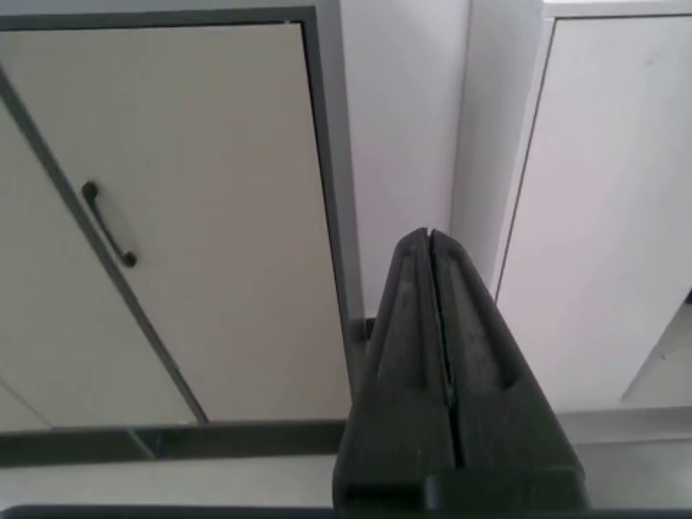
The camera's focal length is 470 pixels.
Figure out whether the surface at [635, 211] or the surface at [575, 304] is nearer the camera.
the surface at [635, 211]

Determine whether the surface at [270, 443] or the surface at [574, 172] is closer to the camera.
the surface at [574, 172]

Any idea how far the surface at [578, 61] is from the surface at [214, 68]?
approx. 26.6 centimeters

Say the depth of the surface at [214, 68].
approx. 35.7 centimeters

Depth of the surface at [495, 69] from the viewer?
approx. 43.3 centimeters

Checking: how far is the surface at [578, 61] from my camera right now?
approx. 32.8 centimeters

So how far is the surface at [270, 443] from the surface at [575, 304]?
approx. 53.8 centimeters

